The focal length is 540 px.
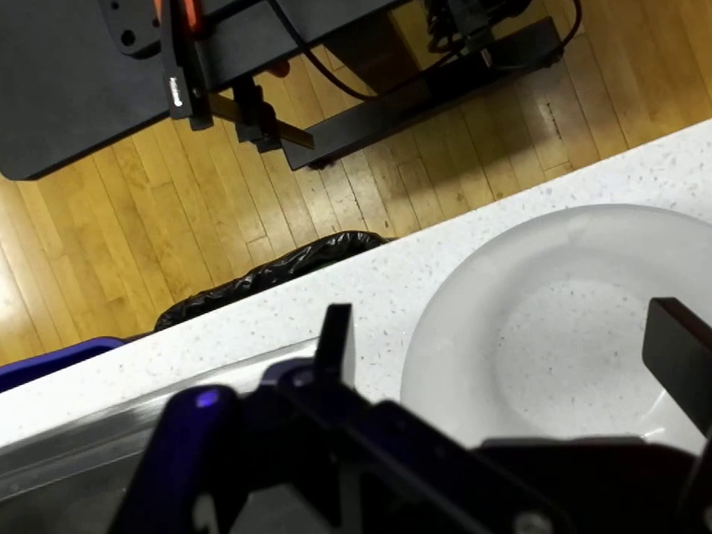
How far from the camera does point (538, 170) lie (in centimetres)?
118.4

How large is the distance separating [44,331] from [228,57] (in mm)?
1354

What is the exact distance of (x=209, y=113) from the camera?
0.39 metres

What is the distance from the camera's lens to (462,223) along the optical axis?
343 mm

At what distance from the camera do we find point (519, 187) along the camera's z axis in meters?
1.19

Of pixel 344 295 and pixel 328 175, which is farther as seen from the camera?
pixel 328 175

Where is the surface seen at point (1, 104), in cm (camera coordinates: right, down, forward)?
(-27.6, -12.8, 44.9)

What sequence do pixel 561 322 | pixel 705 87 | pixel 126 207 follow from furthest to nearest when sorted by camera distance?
pixel 126 207 → pixel 705 87 → pixel 561 322

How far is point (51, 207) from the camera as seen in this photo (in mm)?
1456

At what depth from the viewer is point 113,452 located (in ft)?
1.38

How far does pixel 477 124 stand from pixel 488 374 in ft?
3.12

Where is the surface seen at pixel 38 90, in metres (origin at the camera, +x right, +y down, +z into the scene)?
(-0.244, -0.137, 0.441)

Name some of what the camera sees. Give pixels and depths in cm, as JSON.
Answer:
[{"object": "bowl", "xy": [586, 253], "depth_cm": 32.5}]

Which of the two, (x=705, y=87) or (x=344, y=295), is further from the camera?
(x=705, y=87)

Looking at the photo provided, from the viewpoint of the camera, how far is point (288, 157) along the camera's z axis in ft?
4.00

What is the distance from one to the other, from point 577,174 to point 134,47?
1.053 ft

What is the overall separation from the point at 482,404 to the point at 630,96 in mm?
1028

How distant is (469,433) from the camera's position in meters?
0.35
